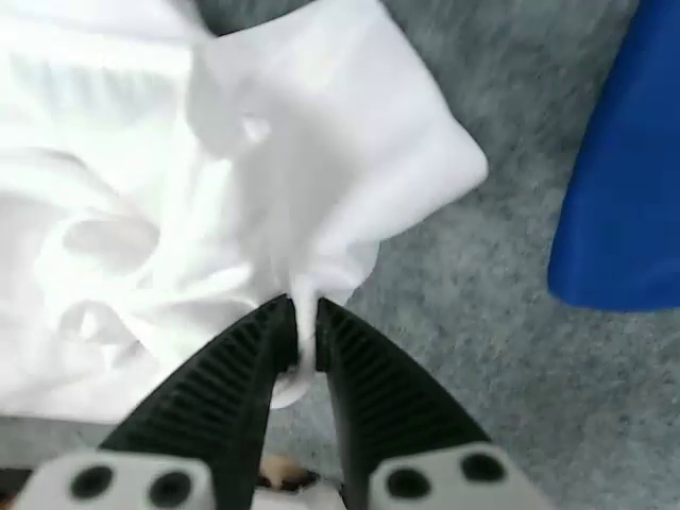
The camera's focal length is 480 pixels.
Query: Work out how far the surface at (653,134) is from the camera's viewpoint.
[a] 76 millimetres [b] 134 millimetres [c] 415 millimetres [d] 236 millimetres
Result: b
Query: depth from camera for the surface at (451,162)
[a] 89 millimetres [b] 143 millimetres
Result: b
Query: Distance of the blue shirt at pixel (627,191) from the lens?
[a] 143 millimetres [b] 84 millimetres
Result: a
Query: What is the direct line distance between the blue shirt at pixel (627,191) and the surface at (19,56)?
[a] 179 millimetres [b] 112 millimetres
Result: a
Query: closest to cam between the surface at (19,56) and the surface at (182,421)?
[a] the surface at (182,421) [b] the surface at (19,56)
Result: a
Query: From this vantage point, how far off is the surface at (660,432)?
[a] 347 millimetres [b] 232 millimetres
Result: b
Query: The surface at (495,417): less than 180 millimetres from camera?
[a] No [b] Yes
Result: a
